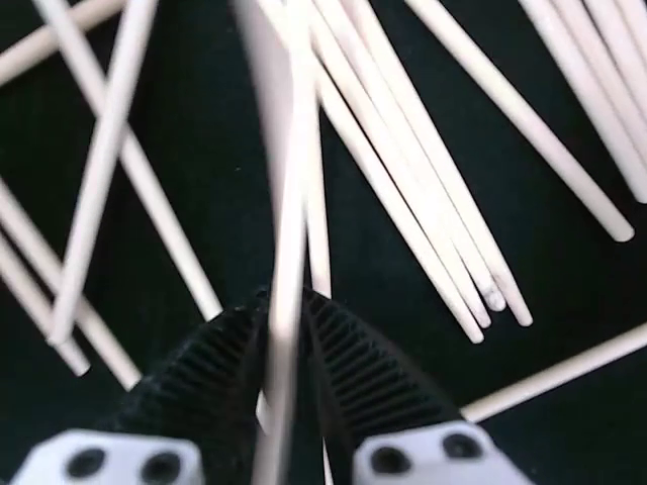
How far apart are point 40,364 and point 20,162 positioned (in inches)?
2.65

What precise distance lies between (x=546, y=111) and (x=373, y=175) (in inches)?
1.98

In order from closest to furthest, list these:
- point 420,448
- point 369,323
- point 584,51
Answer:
1. point 420,448
2. point 584,51
3. point 369,323

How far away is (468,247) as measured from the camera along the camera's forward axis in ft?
0.45

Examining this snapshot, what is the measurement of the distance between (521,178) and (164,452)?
0.11m

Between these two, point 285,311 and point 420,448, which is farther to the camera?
point 285,311

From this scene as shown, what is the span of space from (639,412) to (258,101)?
0.17 meters

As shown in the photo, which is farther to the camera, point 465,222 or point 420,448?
point 465,222

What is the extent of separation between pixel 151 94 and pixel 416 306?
0.326 ft

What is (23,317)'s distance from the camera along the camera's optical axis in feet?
0.48

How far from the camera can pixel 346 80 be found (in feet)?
0.40

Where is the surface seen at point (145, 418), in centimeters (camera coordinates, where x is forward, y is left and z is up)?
(8.2, 3.1, -3.3)

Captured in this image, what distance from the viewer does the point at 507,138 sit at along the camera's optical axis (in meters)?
0.13

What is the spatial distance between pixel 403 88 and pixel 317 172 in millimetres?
32

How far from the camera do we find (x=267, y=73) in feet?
0.40

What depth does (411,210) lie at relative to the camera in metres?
0.13

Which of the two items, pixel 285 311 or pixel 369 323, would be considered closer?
pixel 285 311

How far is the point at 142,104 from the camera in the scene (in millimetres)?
125

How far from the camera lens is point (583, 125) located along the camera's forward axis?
0.13 meters

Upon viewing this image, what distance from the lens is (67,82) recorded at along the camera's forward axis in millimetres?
122

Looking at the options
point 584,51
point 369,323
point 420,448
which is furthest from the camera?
point 369,323

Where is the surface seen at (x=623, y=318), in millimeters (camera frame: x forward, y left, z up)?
(149, -99, -27)

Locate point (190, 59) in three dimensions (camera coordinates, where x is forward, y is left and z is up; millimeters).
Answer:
(121, 33, 47)
